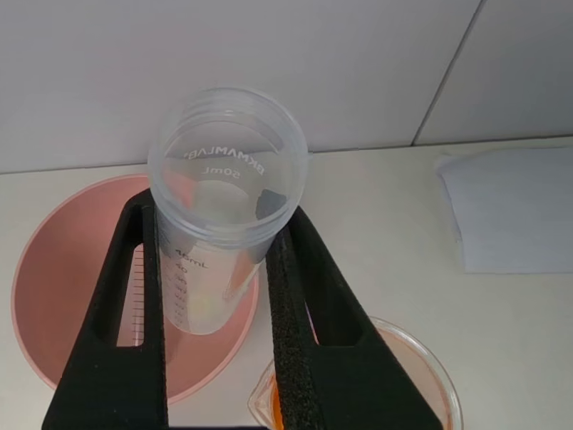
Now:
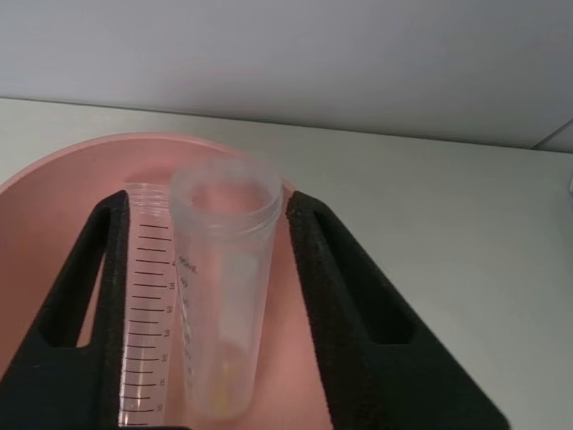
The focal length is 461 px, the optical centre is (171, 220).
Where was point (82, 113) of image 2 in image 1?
[96, 172]
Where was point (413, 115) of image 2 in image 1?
[312, 138]
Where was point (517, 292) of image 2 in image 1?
[398, 244]
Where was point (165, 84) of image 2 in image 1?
[144, 145]
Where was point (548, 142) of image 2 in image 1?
[418, 139]
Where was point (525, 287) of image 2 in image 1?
[404, 240]
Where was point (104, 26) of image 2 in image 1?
[98, 118]
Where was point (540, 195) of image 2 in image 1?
[413, 177]
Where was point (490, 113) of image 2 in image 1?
[363, 127]
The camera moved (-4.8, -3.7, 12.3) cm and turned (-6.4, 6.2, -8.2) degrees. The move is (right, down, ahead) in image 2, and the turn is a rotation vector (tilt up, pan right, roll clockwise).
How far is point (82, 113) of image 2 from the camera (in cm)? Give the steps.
Match in image 1: (96, 172)
Lens distortion: small
Corrected for the turn = (96, 172) rotated by (6.4, -6.2, 8.2) degrees = (54, 103)
Disparity in x = 54 − 82 = -28 px
Pixels from centre = 54 − 171 = -117 px
Depth = (focal length × move right − pixels from centre × move ahead) ÷ disparity = (461 × (-4.8) − (-117) × 12.3) ÷ (-28) = (-2212.8 − (-1439.1)) ÷ (-28) = -773.7 ÷ (-28) = 27.6 cm
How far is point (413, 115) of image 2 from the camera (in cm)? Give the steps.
Match in image 1: (312, 138)
Lens distortion: small
Corrected for the turn = (312, 138) rotated by (6.4, -6.2, 8.2) degrees = (276, 104)
Disparity in x = 276 − 413 = -137 px
Pixels from centre = 276 − 171 = 105 px
Depth = (focal length × move right − pixels from centre × move ahead) ÷ disparity = (461 × (-4.8) − 105 × 12.3) ÷ (-137) = (-2212.8 − 1291.5) ÷ (-137) = -3504.3 ÷ (-137) = 25.6 cm
